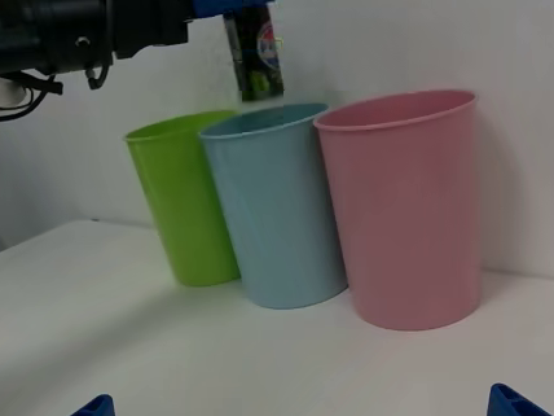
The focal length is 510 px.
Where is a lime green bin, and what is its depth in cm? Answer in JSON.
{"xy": [188, 196], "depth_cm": 63.2}
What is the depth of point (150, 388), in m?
0.507
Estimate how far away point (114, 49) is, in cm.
39.0
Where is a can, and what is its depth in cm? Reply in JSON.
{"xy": [254, 57], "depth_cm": 51.1}
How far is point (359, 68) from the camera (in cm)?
57.4
